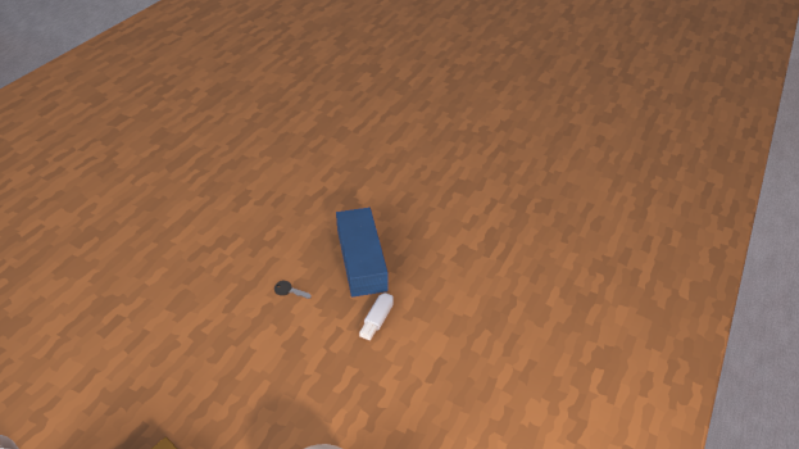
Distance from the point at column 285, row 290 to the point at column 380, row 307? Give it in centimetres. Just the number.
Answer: 11
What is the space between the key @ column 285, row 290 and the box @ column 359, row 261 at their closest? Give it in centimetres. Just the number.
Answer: 4
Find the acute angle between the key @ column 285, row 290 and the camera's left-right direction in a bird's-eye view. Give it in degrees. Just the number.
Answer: 31
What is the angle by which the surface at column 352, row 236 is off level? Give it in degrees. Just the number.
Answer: 0
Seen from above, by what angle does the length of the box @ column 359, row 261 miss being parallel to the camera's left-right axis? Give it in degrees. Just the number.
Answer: 78
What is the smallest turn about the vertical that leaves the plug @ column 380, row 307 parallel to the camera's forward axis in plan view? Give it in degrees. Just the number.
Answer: 23
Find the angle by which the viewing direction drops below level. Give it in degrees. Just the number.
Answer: 45
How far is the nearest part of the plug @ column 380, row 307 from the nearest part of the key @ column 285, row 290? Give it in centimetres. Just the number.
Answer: 7
